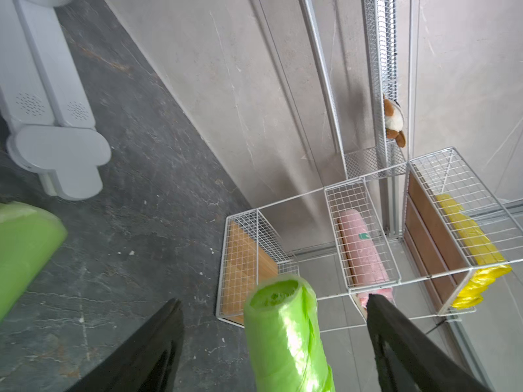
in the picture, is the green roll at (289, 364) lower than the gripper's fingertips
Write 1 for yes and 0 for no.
1
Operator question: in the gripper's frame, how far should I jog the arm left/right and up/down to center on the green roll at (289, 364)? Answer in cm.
Right 0.8 centimeters and down 6.8 centimeters
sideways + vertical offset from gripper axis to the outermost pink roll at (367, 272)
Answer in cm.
Right 14.3 centimeters and down 17.9 centimeters
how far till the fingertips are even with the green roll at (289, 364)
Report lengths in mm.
14 millimeters
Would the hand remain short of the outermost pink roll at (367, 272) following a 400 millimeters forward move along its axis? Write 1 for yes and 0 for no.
0
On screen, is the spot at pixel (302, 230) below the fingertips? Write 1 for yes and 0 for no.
0
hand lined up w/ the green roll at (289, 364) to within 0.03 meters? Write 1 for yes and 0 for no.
0
